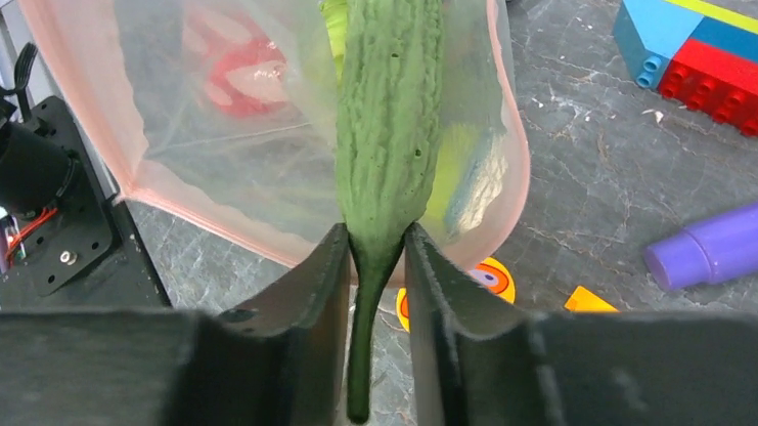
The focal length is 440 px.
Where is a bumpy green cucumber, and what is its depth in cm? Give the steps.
Location: (388, 108)
Opposite edges: (337, 179), (433, 179)
Size in pixels = 433 − 337 = 96 px
Real size ≈ 3.0 cm
Distance = focal length × real size ÷ size in pixels = 440 × 3.0 ÷ 96 = 13.8 cm
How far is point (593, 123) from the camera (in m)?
0.289
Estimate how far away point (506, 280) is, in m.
0.233
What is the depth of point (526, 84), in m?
0.313
